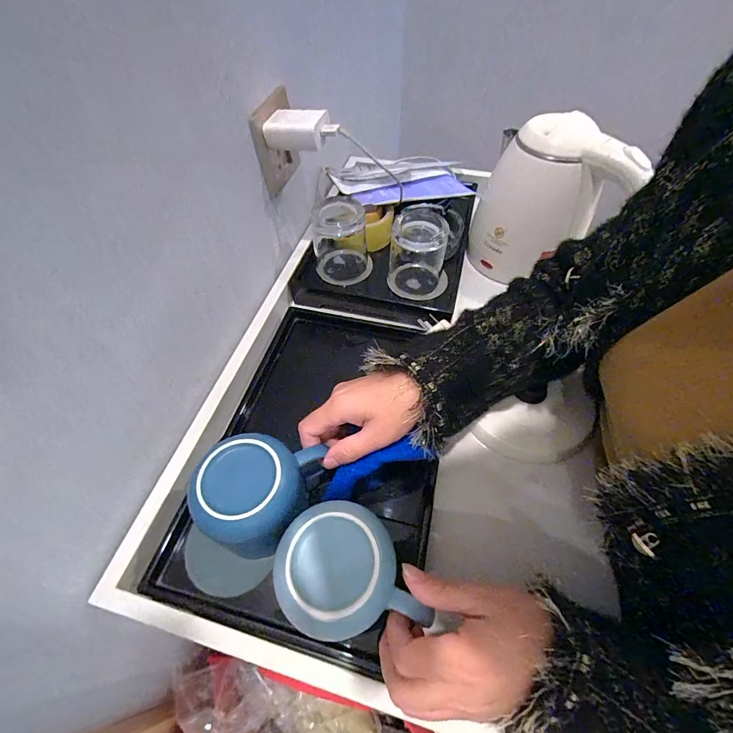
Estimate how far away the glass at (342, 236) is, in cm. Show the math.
Edge pixels: (334, 196), (347, 286)
Real span ≈ 11.8 cm
Span in pixels = √((347 - 334)² + (286 - 196)²) = 91 px
Focal length ≈ 360 px
Depth = focal length · real span / span in pixels = 360 · 11.8 / 91 = 46.7 cm
